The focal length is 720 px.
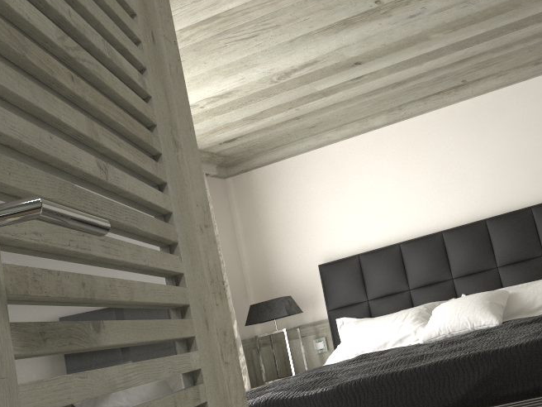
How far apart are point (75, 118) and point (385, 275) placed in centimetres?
529

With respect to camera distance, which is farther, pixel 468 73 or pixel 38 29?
pixel 468 73

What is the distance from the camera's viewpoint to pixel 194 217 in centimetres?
177

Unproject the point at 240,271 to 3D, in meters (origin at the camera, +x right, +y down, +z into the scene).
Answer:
(-0.28, 0.64, 7.07)

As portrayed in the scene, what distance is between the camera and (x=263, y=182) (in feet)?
23.2

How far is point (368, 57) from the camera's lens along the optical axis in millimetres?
4966

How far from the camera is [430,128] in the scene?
628cm

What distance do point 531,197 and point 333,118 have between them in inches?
72.3

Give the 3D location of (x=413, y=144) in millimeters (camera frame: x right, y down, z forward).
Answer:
(1267, -527, 6354)

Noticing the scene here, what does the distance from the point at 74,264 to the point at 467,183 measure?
5.36 meters

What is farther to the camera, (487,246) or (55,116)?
(487,246)

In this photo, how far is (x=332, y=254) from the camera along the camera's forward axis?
21.9 feet

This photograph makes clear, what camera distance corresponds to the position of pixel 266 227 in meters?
7.02

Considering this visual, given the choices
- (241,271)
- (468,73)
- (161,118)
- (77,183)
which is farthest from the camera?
(241,271)

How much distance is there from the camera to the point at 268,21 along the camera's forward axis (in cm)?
414

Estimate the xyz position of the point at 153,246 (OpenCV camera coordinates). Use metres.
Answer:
(-0.22, 0.08, 1.48)

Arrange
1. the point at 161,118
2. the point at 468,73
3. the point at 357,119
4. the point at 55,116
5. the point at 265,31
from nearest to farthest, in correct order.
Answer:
the point at 55,116, the point at 161,118, the point at 265,31, the point at 468,73, the point at 357,119

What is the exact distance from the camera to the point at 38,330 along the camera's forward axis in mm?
909

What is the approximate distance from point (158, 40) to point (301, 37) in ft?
8.93

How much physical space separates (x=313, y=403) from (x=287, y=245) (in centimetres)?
344

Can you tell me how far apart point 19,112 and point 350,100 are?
196 inches

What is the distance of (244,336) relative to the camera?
6.84m

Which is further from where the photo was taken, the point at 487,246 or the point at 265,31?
the point at 487,246
